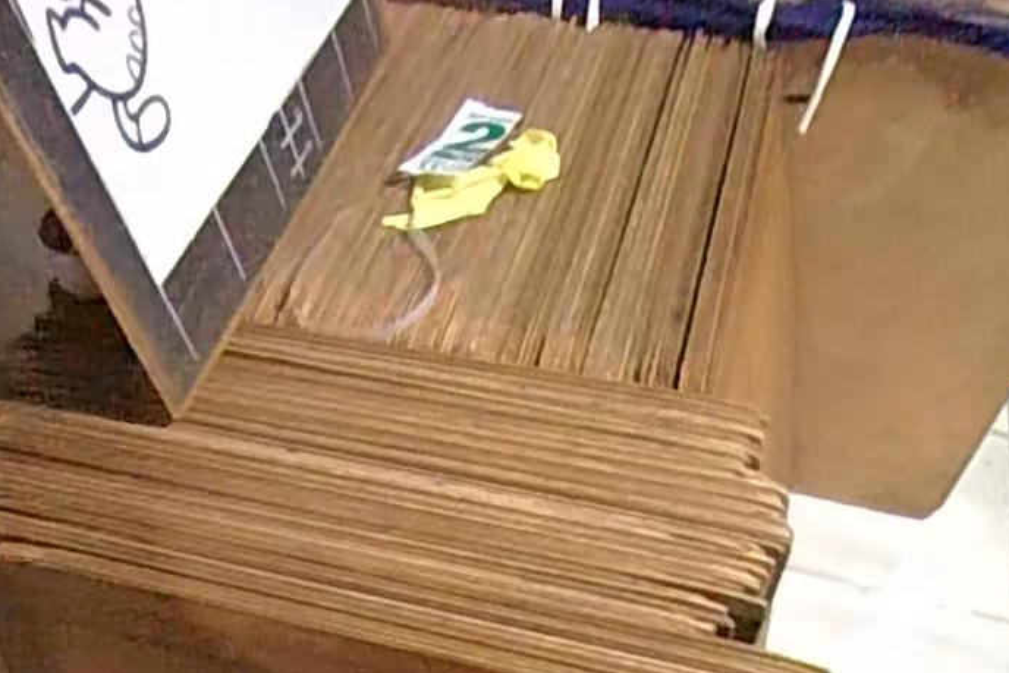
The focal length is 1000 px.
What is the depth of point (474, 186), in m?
0.916
